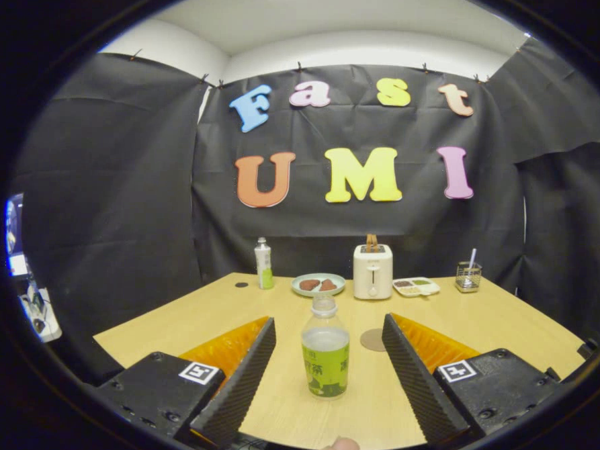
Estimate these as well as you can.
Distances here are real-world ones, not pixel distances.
### Please determine how far apart point x=389, y=262 and point x=349, y=88 are.
Roughly 105.7 centimetres

### Point x=320, y=340 vs point x=349, y=88: is the first one farther from the camera? (yes/no)
No

### distance point x=243, y=86 and point x=142, y=194
Roughly 98.0 centimetres

### How far is point x=320, y=340 located from point x=393, y=206?
Roughly 79.7 centimetres

### Give me the depth of point x=393, y=206.
Roughly 86.8 centimetres

### How much more distant than point x=389, y=262 is point x=142, y=194?
Roughly 20.5 centimetres

